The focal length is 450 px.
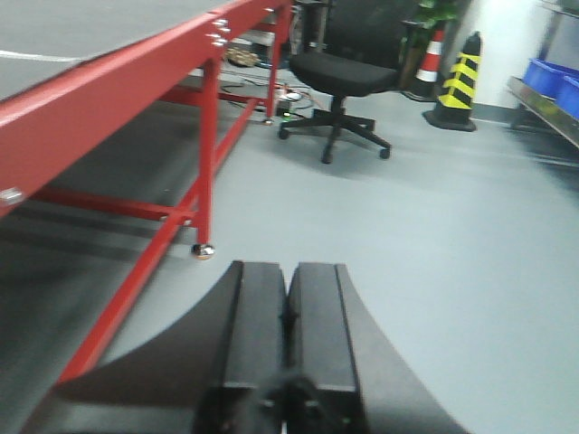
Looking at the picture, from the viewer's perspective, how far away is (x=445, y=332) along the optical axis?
1379 millimetres

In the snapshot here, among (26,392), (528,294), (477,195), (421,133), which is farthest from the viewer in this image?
(421,133)

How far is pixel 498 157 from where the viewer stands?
2624 millimetres

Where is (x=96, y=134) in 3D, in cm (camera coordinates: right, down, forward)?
(-26.0, -8.9, 63.8)

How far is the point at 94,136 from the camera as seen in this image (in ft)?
2.089

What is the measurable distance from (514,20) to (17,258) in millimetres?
3272

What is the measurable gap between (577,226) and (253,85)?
2.127 meters

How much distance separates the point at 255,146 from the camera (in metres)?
2.433

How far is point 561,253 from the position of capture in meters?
1.835

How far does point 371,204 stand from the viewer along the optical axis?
2.001 meters

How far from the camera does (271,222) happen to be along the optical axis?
178.4 centimetres

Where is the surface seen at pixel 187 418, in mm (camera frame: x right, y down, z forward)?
(-13, 31, 63)

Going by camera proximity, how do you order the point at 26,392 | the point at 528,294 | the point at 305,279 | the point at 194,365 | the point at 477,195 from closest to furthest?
1. the point at 194,365
2. the point at 305,279
3. the point at 26,392
4. the point at 528,294
5. the point at 477,195

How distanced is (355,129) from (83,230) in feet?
5.096

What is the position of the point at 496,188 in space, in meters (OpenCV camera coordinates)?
(1.103, -0.044, 2.285)

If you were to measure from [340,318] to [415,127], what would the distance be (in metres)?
3.020

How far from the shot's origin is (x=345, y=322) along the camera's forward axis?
98mm

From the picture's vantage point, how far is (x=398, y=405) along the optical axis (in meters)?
0.072

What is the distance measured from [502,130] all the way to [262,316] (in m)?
3.350

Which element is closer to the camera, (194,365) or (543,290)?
(194,365)

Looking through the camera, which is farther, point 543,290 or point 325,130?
point 325,130

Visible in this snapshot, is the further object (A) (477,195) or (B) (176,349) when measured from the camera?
(A) (477,195)

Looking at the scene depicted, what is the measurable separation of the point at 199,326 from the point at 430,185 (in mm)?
2272
